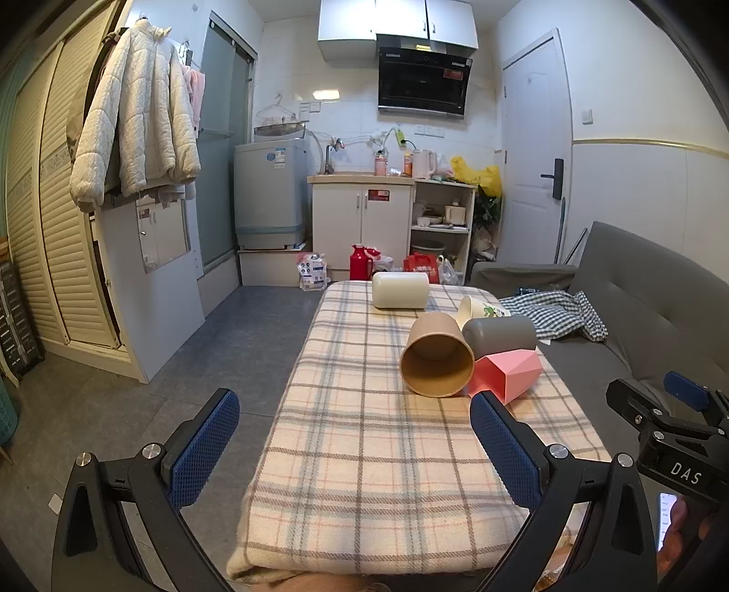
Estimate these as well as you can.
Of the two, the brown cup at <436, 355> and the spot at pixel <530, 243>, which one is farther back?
the spot at pixel <530, 243>
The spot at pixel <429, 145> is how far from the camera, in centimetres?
around 197.5 centimetres
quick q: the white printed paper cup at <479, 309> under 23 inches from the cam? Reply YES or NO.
YES
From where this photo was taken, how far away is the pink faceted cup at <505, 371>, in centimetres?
around 26.4 centimetres
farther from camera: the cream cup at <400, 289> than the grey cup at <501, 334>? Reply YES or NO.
YES
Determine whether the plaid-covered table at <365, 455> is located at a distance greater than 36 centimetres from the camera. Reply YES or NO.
NO
